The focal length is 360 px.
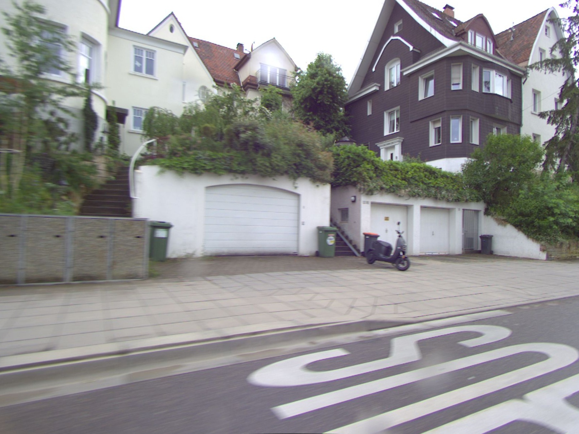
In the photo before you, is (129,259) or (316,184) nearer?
(129,259)

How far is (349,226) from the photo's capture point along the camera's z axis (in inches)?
578

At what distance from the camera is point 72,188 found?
9.31 meters

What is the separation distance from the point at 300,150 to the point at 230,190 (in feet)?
9.09

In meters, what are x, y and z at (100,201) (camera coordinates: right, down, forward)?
(-5.35, -0.42, 10.22)

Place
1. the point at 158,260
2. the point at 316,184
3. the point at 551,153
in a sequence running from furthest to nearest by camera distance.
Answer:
1. the point at 551,153
2. the point at 316,184
3. the point at 158,260

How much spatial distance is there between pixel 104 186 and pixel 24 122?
333 cm

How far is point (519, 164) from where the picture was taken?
15966 mm

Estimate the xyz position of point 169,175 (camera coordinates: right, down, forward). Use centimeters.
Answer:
(-355, -116, 1065)

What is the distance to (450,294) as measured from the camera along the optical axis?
7.04 metres

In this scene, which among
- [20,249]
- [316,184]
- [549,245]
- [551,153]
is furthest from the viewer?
[551,153]

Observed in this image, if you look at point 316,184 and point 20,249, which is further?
point 316,184

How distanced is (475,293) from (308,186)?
7.10 metres

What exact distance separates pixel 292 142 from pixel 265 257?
12.7 ft

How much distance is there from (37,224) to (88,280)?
1.30m

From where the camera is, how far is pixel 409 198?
15.5 m

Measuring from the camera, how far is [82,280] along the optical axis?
22.6 ft

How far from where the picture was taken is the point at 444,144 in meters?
21.2

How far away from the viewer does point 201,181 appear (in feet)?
36.5

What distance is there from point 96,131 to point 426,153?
60.1 feet

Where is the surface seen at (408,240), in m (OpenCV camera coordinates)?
(5.27, 0.99, 15.64)

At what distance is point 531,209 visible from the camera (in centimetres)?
1567

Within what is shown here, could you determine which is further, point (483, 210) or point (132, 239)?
point (483, 210)
